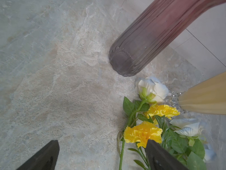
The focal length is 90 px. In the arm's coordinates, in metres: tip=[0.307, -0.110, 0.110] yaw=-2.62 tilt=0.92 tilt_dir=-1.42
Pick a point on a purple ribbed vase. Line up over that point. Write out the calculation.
Purple ribbed vase: at (154, 38)
Where the gripper would land: (80, 135)
Error right in the image ≈ 0.102 m
Error up in the image ≈ 0.159 m
Image right, in the arm's axes = (cos(yaw), sin(yaw)) = (cos(-2.62), sin(-2.62)) = (-0.867, -0.498)
Image up, in the arm's axes = (-sin(yaw), cos(yaw)) = (0.498, -0.867)
Move = error right × image right + error up × image up = 0.102 × (-0.867, -0.498) + 0.159 × (0.498, -0.867) = (-0.009, -0.189) m
New position = tip + move = (0.307, -0.110) + (-0.009, -0.189) = (0.298, -0.299) m
Distance to move = √((-0.009)² + (-0.189)²) = 0.189 m
Already lined up (within 0.02 m)? 0.189 ≥ 0.02, so no
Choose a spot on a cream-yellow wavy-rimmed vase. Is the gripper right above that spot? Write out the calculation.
Cream-yellow wavy-rimmed vase: at (212, 100)
Where the gripper would land: (80, 135)
Error right in the image ≈ 0.265 m
Error up in the image ≈ 0.064 m
Image right, in the arm's axes = (cos(yaw), sin(yaw)) = (cos(-2.62), sin(-2.62)) = (-0.867, -0.498)
Image up, in the arm's axes = (-sin(yaw), cos(yaw)) = (0.498, -0.867)
Move = error right × image right + error up × image up = 0.265 × (-0.867, -0.498) + 0.064 × (0.498, -0.867) = (-0.198, -0.187) m
New position = tip + move = (0.307, -0.110) + (-0.198, -0.187) = (0.109, -0.297) m
Distance to move = √((-0.198)² + (-0.187)²) = 0.272 m
Lined up (within 0.02 m)? 0.272 ≥ 0.02, so no
